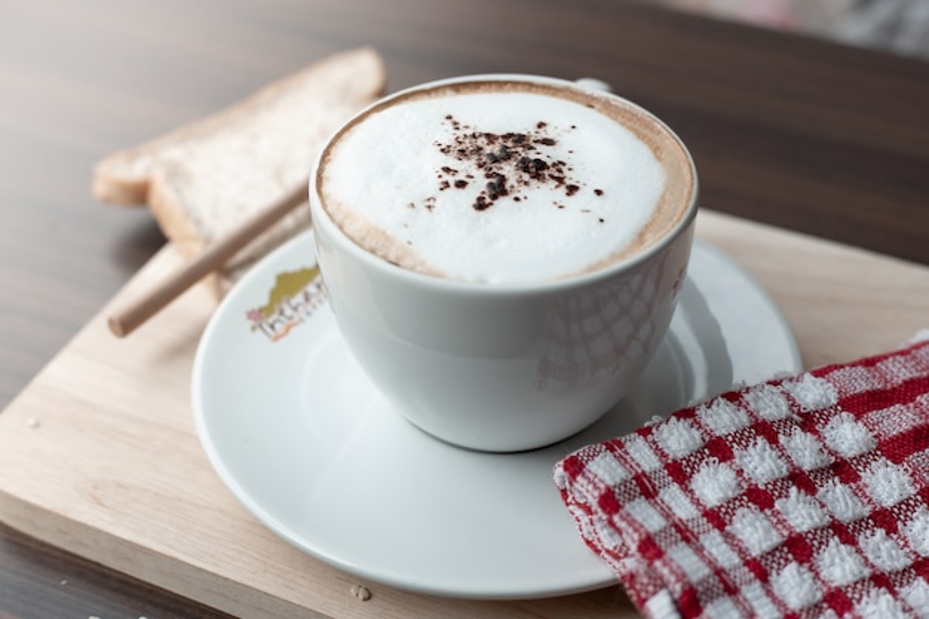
Does the cup rim lie beyond 20 cm of the camera? Return a boolean.
Answer: True
Camera-to-cappuccino cup at (503, 253) range?
Answer: About 37.4 cm
camera to the white coffee cup at (506, 325) distance pls
Answer: About 37.0 cm
What distance is the white saucer from the camera at?
Answer: About 40.7 cm
Along the viewing direction, how far away is the spot at pixel (745, 526)?
Answer: About 36.6 cm
How far from the camera would you say the spot at pixel (374, 498) is?
Answer: About 39.9 cm
